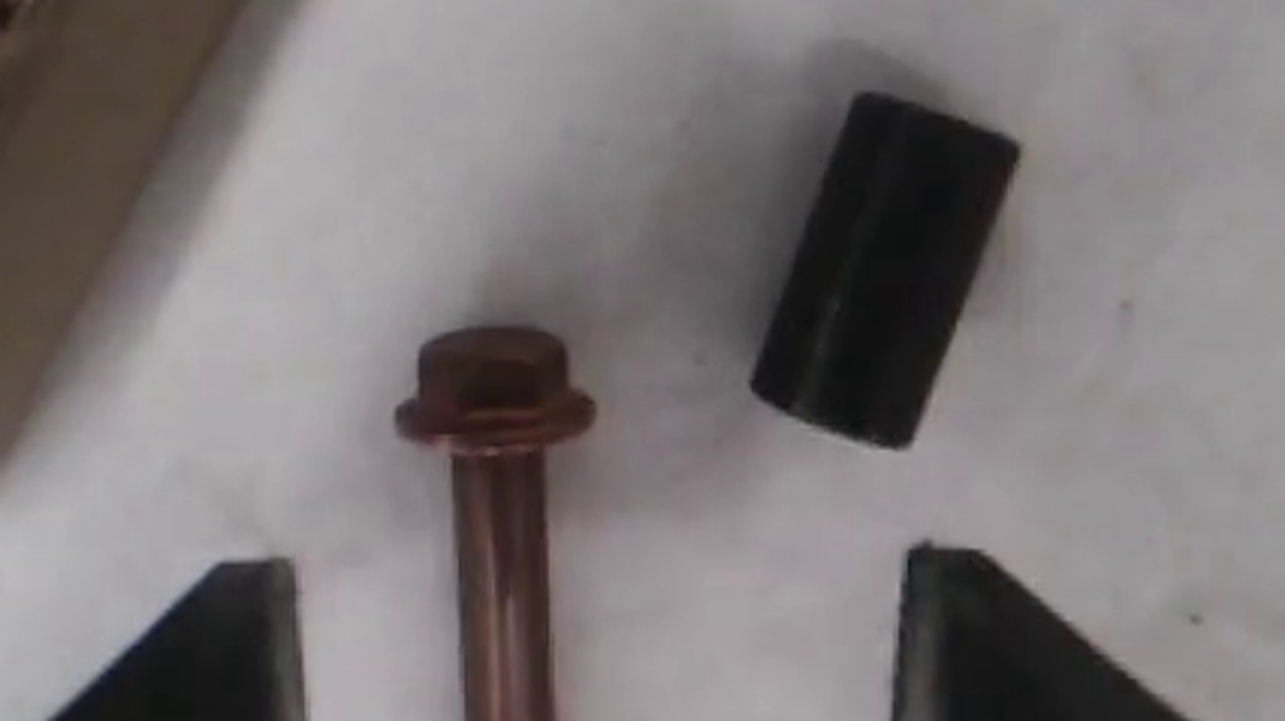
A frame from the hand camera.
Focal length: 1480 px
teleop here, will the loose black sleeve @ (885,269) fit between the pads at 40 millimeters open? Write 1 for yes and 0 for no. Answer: 1
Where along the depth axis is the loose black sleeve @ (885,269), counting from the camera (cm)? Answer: 14.2
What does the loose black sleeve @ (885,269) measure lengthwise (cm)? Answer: 3.2
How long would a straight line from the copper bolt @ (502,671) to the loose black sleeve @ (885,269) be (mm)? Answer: 55
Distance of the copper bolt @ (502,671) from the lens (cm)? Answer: 14.8
